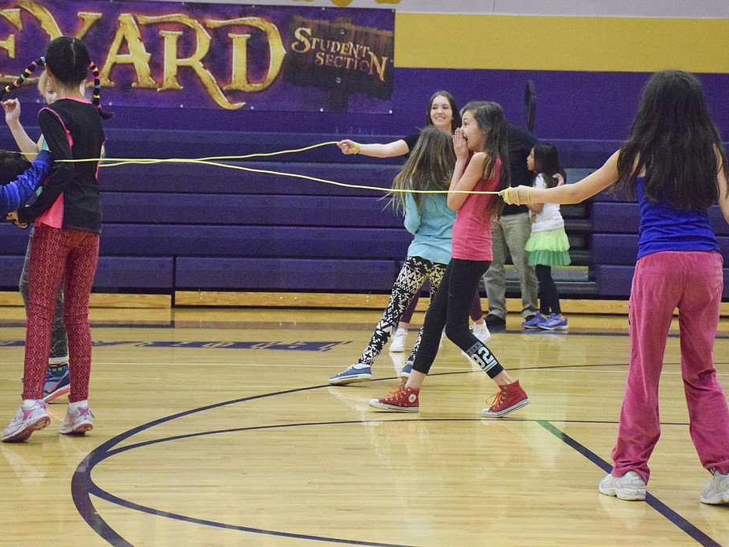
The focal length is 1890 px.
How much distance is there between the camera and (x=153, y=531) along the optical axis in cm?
488

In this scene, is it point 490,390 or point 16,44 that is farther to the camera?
point 16,44

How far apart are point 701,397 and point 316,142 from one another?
37.0ft

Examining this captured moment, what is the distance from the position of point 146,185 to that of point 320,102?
2.00 m

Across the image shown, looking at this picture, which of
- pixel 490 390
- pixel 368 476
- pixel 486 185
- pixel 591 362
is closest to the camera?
pixel 368 476

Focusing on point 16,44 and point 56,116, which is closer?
point 56,116

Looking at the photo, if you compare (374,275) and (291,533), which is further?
(374,275)

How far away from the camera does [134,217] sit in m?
16.3

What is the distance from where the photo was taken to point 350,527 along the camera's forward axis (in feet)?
16.5

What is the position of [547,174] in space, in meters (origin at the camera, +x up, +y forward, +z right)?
(0.76, 14.50, 1.41)

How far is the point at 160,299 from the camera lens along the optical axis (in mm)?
15942

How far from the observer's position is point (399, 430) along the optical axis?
7492 millimetres

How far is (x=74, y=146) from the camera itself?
6.86 m

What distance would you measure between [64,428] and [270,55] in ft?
34.7

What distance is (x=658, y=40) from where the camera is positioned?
18.0 meters

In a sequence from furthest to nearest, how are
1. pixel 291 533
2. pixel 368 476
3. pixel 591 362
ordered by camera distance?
pixel 591 362 > pixel 368 476 > pixel 291 533

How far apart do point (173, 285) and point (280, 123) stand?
7.59 ft

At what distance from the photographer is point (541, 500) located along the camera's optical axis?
18.5ft

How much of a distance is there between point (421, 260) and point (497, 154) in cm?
175

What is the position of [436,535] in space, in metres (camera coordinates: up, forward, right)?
(-0.68, 4.91, 0.19)

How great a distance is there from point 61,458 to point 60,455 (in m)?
0.07

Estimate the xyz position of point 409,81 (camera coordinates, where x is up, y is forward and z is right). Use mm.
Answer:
(1823, 17970, 427)

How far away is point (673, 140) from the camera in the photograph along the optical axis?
5.58 m
